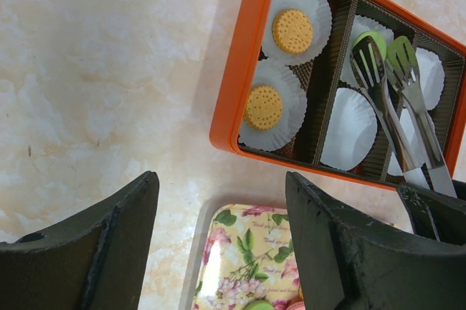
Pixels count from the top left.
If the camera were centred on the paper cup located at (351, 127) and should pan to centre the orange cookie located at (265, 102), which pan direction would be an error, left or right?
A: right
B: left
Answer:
A
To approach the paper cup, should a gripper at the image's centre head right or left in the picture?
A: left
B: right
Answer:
B
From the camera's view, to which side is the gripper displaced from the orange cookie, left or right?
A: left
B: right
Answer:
A
